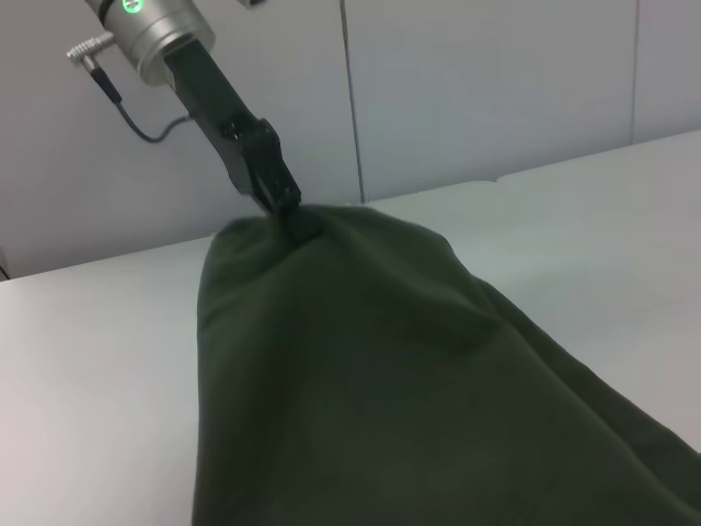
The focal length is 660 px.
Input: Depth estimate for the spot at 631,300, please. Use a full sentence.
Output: The z-distance from the camera to the spot at 631,300 is 478 mm.
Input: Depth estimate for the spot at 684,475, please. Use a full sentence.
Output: The z-distance from the camera to the spot at 684,475 is 310 mm.
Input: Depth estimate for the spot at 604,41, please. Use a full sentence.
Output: The z-distance from the camera to the spot at 604,41 is 849 mm.
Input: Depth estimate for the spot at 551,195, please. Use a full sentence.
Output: The z-distance from the camera to the spot at 551,195 is 734 mm.
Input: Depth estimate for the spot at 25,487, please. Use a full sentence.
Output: The z-distance from the camera to the spot at 25,487 is 368 mm.
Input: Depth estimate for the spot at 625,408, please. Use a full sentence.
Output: The z-distance from the camera to the spot at 625,408 is 358 mm.
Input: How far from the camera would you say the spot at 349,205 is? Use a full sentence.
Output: The z-distance from the camera to the spot at 349,205 is 810 mm.
